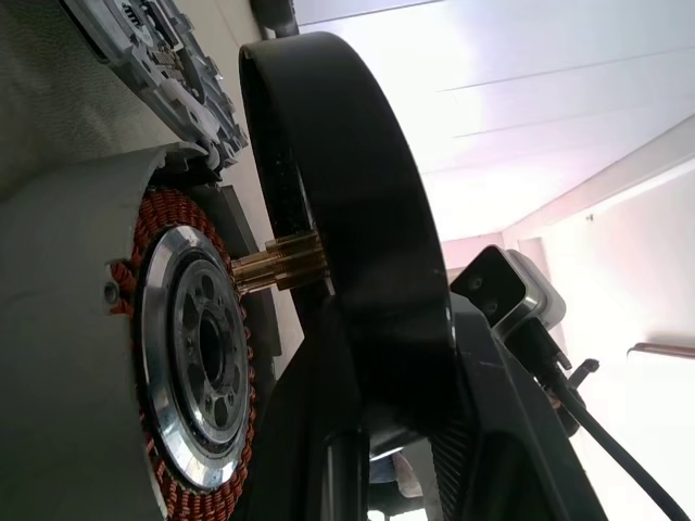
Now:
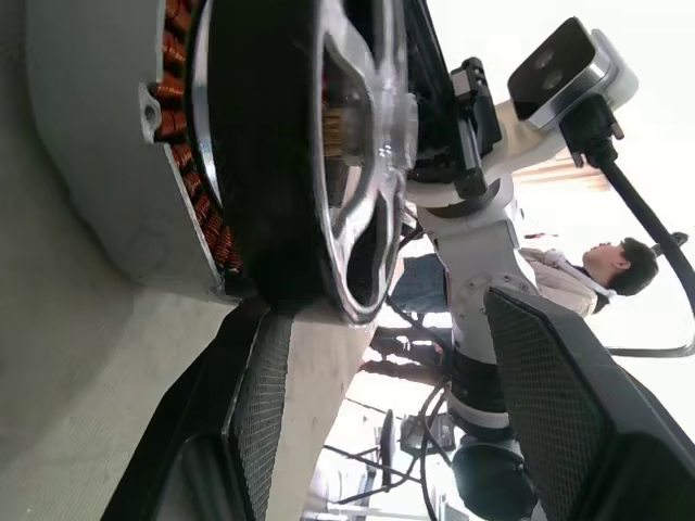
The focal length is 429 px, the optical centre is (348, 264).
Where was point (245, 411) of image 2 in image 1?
on the gripper
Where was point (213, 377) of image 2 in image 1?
on the gripper
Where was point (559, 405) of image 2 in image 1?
on the gripper
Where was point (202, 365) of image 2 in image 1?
on the gripper
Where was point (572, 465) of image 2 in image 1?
on the gripper
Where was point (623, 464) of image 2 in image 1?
on the gripper
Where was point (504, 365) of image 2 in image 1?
on the gripper
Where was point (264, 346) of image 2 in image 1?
on the gripper
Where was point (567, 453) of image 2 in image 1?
on the gripper
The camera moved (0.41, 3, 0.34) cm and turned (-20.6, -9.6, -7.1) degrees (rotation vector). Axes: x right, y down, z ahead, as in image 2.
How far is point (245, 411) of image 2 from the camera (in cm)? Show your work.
Match in image 1: it moves with the camera, so can't triangulate
Estimated depth ~ 6.5 cm
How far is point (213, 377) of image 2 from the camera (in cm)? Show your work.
Match in image 1: it moves with the camera, so can't triangulate
Estimated depth ~ 6.7 cm
